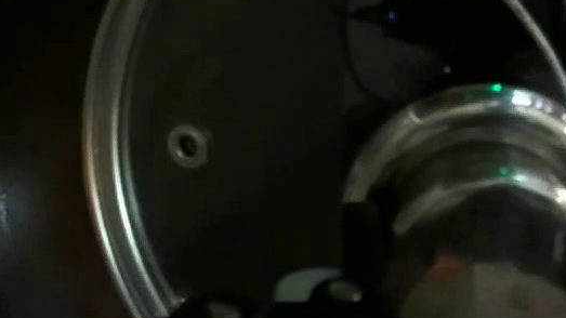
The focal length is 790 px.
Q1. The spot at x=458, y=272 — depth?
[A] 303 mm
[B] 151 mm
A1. [B] 151 mm

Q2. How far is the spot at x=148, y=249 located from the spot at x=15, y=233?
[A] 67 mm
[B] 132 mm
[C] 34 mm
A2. [A] 67 mm

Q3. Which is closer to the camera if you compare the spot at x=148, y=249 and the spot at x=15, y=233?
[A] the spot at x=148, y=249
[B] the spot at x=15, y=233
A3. [A] the spot at x=148, y=249

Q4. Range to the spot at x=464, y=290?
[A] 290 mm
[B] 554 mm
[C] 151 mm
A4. [C] 151 mm

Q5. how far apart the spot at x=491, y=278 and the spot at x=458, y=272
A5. 7 mm.

